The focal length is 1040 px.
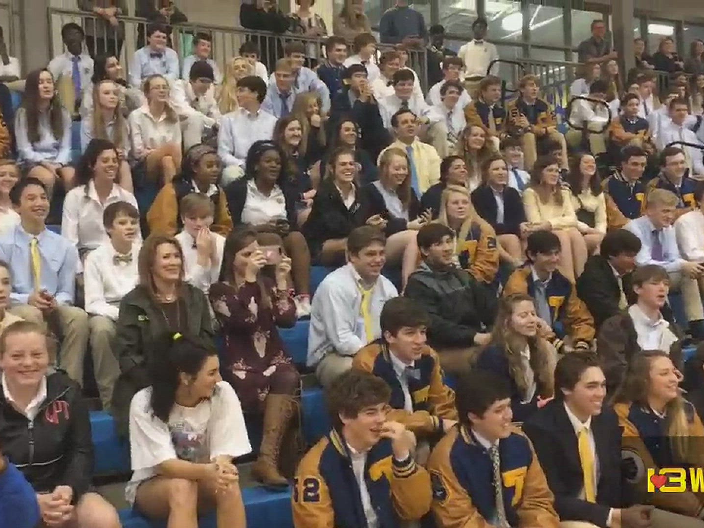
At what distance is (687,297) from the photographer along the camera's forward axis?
20.2 ft

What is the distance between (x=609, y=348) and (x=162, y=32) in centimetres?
458

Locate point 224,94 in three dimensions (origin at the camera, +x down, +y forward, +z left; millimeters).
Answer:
(-1247, 7607, 935)

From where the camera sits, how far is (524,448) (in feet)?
11.7

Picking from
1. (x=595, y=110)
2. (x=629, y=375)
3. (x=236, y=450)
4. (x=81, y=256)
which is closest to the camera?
(x=236, y=450)

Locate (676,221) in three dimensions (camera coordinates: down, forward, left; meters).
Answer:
(-0.26, 6.44, -1.99)

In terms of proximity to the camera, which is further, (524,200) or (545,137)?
(545,137)

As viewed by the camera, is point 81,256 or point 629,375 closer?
point 629,375

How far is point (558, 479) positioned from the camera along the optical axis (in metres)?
3.78

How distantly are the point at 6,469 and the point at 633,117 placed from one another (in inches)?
320

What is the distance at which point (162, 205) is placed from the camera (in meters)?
5.49

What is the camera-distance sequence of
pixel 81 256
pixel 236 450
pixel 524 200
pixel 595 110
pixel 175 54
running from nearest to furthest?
1. pixel 236 450
2. pixel 81 256
3. pixel 524 200
4. pixel 175 54
5. pixel 595 110

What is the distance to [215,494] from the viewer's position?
337 cm

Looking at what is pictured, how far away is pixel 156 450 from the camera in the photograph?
3.39 metres

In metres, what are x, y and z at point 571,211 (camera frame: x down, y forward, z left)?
(-0.33, 6.47, -1.36)

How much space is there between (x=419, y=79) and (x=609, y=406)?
643 centimetres

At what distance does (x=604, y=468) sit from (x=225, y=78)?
484 centimetres

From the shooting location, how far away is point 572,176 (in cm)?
686

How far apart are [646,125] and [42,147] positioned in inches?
230

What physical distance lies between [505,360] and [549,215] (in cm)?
221

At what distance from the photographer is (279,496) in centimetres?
379

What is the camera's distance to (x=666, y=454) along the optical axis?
4045 millimetres
